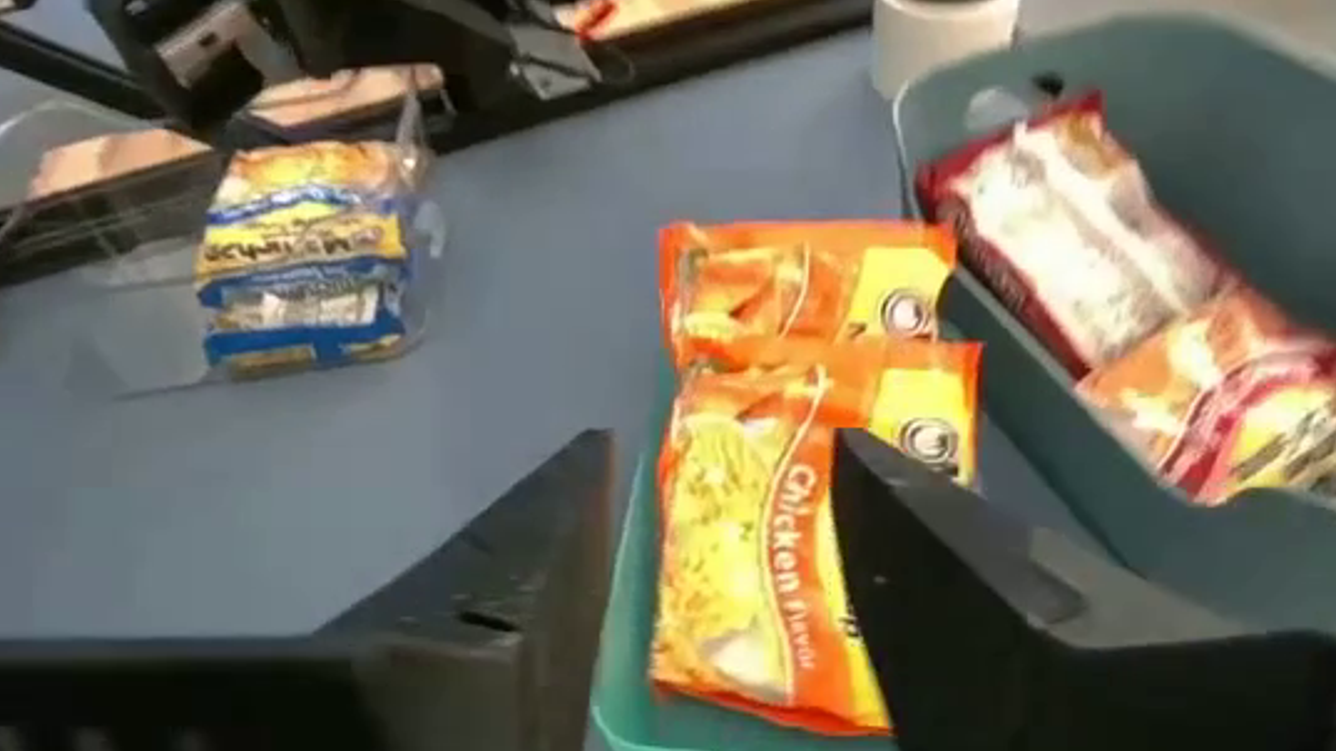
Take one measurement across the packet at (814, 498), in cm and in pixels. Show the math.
Actual span: about 14.1 cm
Endpoints: (801, 727), (823, 343)
Span in the image = sqrt((823 - 801)^2 + (727 - 343)^2) = 385 px
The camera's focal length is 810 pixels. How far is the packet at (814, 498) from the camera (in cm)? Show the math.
Distance from the camera = focal length * actual span / span in the image = 810 * 14.1 / 385 = 29.7 cm
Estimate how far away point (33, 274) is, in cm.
54.6
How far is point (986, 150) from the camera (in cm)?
41.0
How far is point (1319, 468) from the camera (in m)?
0.298
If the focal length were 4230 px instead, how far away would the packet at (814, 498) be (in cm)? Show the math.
Distance from the camera = focal length * actual span / span in the image = 4230 * 14.1 / 385 = 154.9 cm
